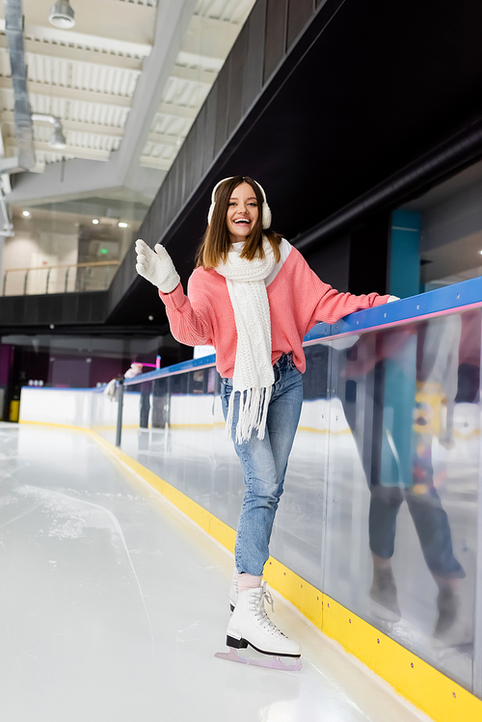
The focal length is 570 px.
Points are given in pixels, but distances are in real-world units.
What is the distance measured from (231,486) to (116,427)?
5401 mm

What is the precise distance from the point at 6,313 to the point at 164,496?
12849 millimetres

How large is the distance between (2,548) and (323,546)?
1.62m

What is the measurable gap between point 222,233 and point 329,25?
2051mm

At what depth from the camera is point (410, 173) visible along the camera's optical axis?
4.71m

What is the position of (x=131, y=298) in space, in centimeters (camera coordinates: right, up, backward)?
(-221, 127, -1151)

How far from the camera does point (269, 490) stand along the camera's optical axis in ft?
5.18

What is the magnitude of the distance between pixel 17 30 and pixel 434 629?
7948mm

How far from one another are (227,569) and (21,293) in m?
14.9

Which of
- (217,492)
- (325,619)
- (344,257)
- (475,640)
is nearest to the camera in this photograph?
(475,640)

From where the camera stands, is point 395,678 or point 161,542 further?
point 161,542

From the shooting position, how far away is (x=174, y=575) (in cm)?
231

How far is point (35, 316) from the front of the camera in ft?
50.4

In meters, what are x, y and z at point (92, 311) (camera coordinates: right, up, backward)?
(-3.85, 1.27, -14.70)

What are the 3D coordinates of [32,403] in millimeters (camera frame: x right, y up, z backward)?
(-5716, -1162, -15570)

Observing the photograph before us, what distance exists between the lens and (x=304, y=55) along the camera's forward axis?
328 cm

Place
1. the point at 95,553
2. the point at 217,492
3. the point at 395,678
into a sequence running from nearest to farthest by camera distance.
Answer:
the point at 395,678, the point at 95,553, the point at 217,492

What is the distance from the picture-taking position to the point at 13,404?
16.2 metres

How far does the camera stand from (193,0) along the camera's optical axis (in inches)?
257

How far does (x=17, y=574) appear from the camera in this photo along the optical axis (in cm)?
223

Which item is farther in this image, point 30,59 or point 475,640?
point 30,59

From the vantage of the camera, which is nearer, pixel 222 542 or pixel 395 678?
pixel 395 678

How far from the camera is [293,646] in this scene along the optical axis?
1493 millimetres
